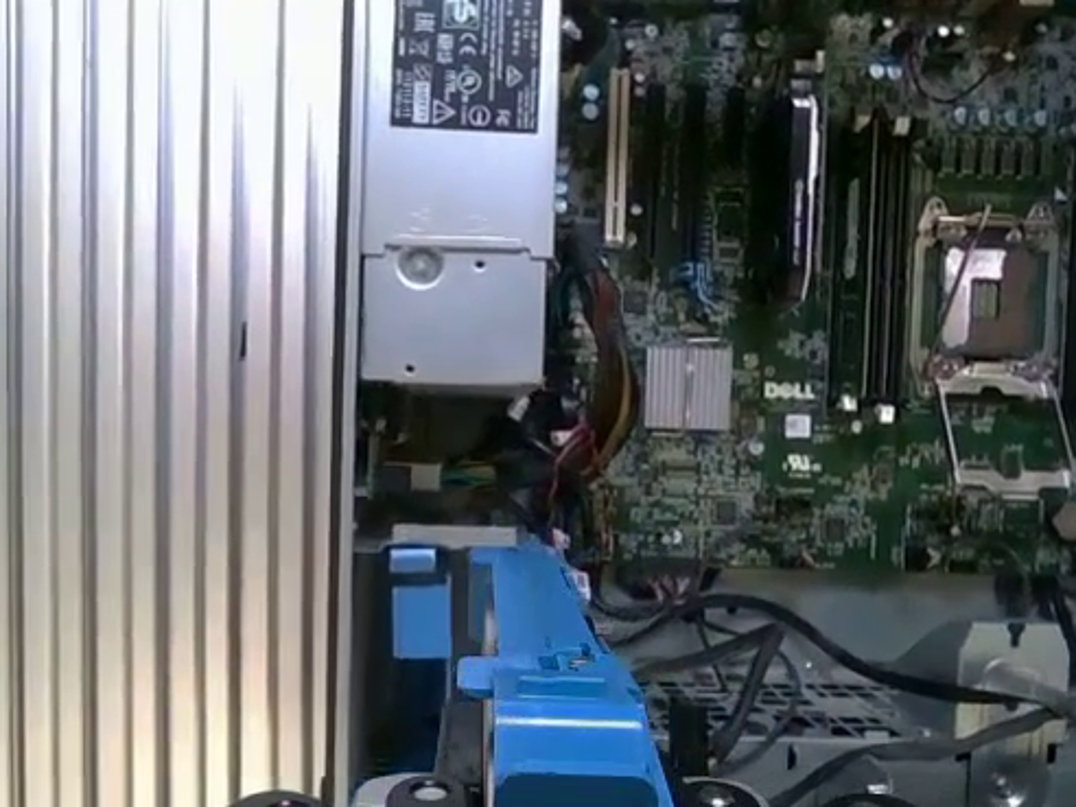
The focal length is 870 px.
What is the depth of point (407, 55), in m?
0.297
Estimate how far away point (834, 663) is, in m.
0.457
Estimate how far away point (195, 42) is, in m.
0.462
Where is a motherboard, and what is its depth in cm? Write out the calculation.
Pixel: (906, 383)
Endpoints: (852, 569), (864, 12)
Size in the image = sqrt((864 - 852)^2 + (569 - 12)^2) = 557 px
Actual size: about 29.0 cm
Depth = focal length * actual size / size in the image = 870 * 29.0 / 557 = 45.3 cm
